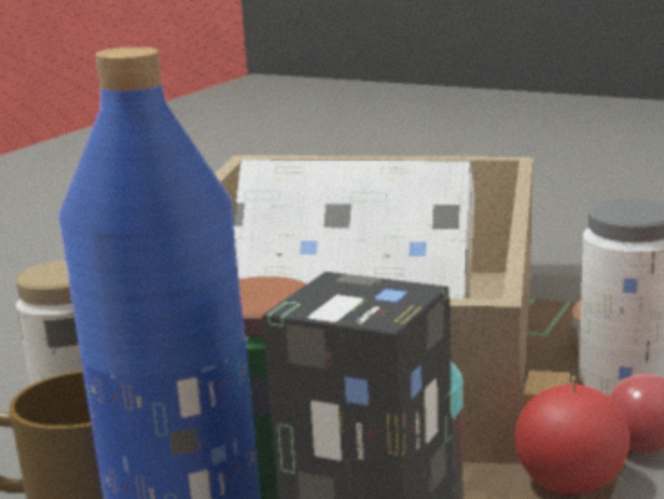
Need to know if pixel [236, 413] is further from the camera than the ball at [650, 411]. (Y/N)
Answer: N
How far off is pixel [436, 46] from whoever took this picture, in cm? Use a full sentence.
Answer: The distance from the camera to pixel [436, 46] is 210.9 centimetres.
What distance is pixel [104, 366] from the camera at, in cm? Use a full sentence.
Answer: Measured from the camera, pixel [104, 366] is 60.3 centimetres away.
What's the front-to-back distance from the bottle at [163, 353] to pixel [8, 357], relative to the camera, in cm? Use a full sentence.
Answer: The depth gap between the bottle at [163, 353] and the farther pixel [8, 357] is 43.9 centimetres.
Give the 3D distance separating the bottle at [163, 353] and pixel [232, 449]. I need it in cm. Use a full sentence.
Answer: The actual distance between the bottle at [163, 353] and pixel [232, 449] is close to 7.3 centimetres.
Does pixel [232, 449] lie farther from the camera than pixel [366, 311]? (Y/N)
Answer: Y
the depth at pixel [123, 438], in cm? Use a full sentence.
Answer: Pixel [123, 438] has a depth from the camera of 61.2 centimetres.
